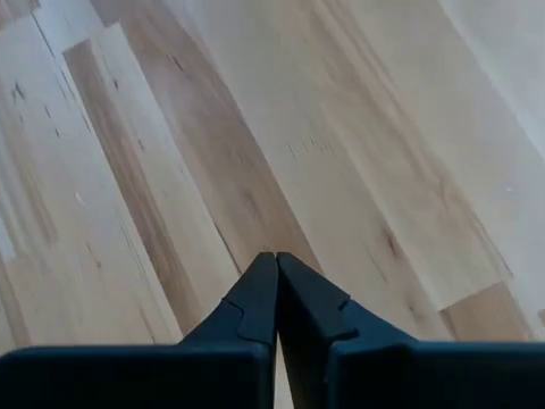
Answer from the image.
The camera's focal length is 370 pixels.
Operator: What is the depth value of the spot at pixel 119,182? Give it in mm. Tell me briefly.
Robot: Estimated at 221 millimeters.
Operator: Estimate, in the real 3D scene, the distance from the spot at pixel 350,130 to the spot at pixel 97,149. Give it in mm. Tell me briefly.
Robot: Approximately 156 millimeters.
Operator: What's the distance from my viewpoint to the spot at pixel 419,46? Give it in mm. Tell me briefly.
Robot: I'd say 223 millimeters.
